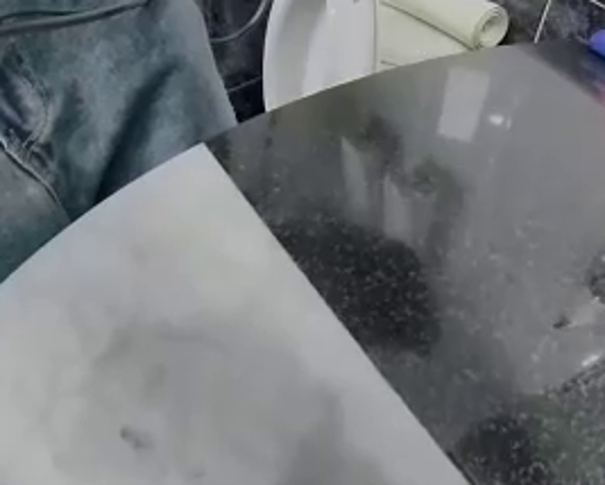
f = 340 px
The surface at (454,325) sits 13 centimetres from the camera.
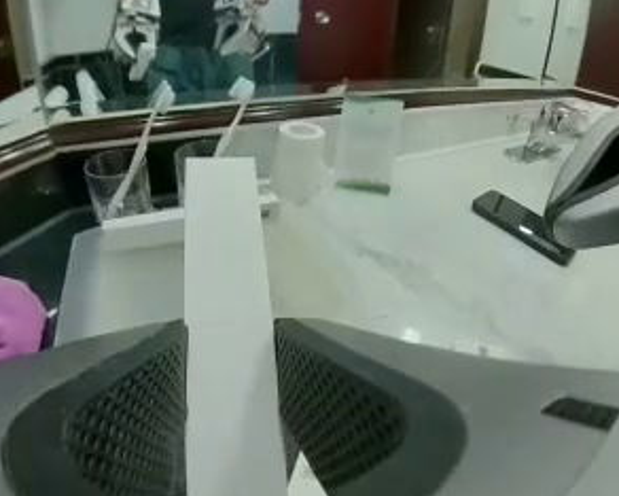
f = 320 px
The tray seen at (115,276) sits 26 centimetres from the camera.
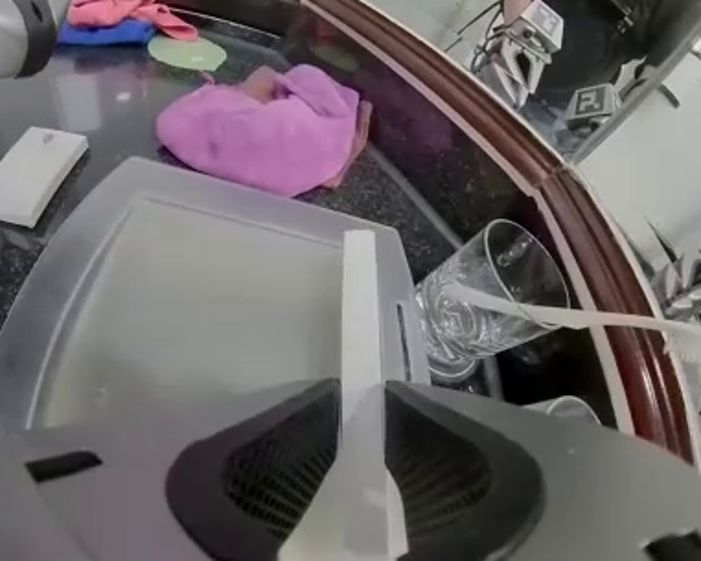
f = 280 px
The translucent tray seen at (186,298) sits 12 centimetres from the camera.
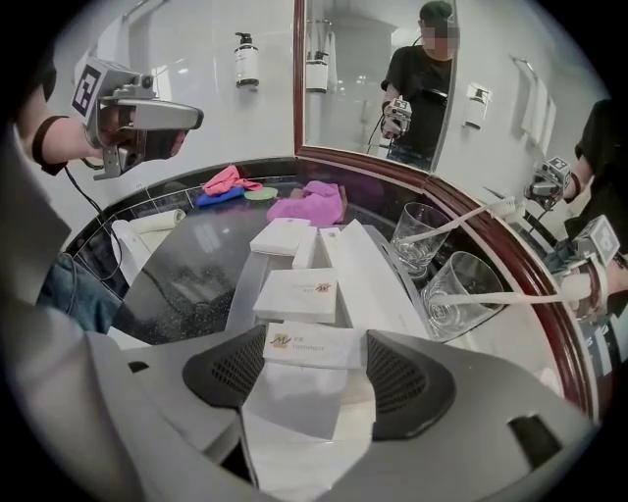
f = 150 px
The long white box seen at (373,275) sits 15 centimetres from the camera.
